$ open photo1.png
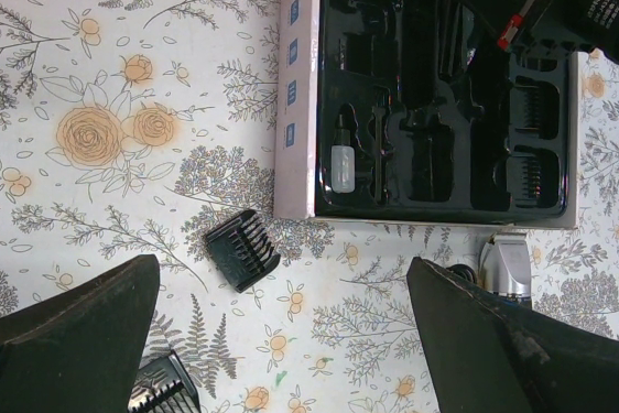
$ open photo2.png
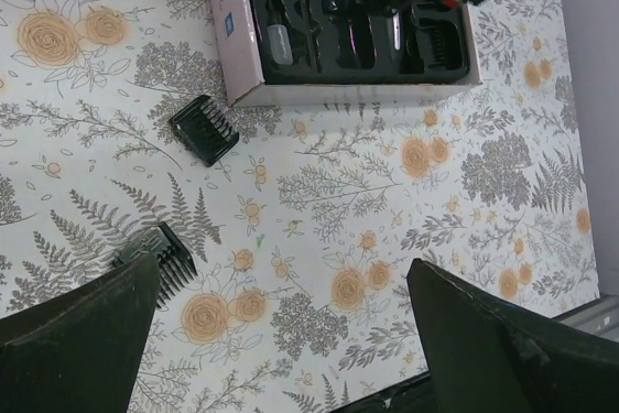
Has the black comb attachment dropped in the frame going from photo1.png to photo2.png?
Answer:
no
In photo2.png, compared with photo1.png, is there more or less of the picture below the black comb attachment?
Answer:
more
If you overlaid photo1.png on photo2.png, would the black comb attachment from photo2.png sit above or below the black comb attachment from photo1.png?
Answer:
above
